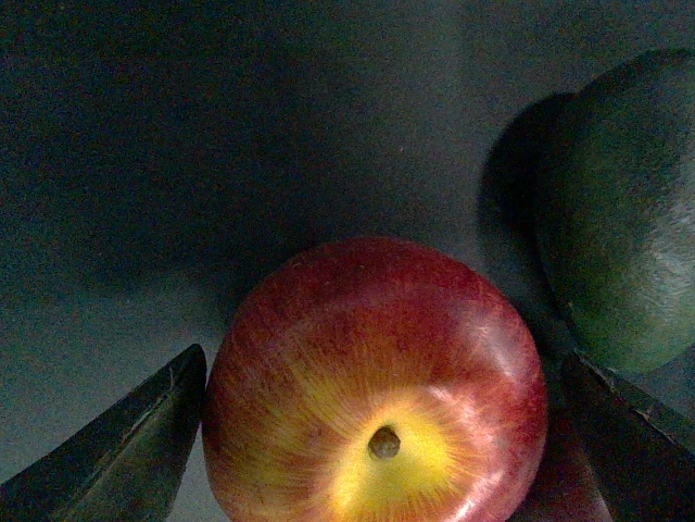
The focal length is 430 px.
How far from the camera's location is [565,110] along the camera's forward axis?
0.125 meters

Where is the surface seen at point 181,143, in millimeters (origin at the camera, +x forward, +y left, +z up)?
(119, 46, 34)

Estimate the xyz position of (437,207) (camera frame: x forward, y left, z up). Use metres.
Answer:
(0.135, -0.028, 0.018)

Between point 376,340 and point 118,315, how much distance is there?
0.085 metres

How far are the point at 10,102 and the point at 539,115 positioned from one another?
0.151 m

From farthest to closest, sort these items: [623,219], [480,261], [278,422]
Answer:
[480,261] > [623,219] > [278,422]

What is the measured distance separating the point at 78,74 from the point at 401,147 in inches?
3.53

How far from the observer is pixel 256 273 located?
127 mm

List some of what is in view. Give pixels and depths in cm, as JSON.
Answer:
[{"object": "dark green rounded fruit", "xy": [624, 219], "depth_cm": 10.8}, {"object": "red apple", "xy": [376, 381], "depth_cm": 7.1}]

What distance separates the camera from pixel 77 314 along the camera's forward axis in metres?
0.118

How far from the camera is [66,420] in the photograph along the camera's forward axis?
12.1 cm

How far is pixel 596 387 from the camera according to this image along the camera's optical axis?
8.7 centimetres

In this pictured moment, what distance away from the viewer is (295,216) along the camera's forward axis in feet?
0.418

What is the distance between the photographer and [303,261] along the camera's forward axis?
3.23 inches

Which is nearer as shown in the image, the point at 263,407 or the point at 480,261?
the point at 263,407

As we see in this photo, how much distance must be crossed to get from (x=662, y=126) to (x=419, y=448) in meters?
0.094

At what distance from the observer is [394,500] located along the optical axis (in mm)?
78
